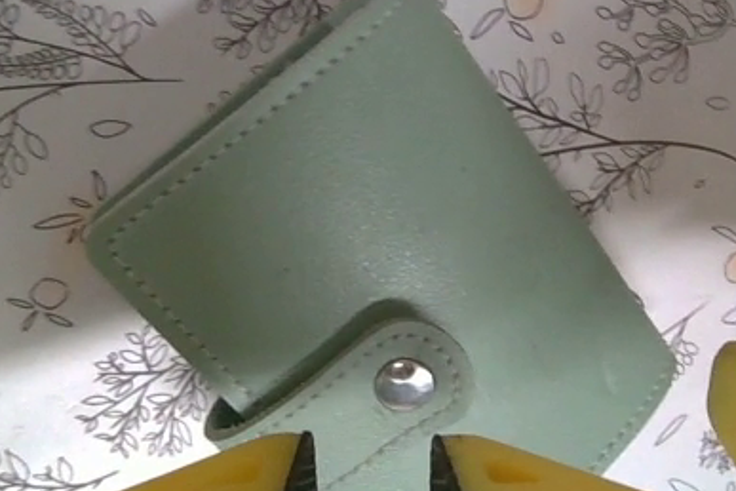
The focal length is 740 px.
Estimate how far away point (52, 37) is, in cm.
12.4
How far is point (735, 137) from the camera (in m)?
0.179
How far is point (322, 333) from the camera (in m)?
0.124
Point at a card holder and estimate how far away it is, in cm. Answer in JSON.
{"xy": [360, 248], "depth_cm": 12.2}
